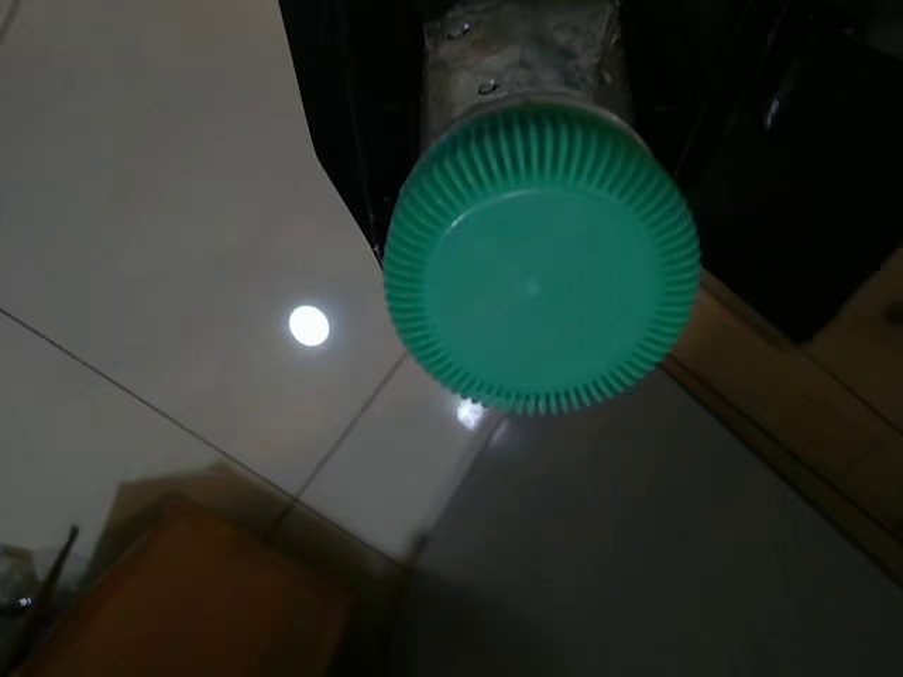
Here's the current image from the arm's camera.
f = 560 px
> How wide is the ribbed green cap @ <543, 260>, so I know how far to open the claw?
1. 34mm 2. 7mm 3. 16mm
1. 34mm
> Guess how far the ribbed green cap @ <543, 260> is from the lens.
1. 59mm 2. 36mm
1. 59mm
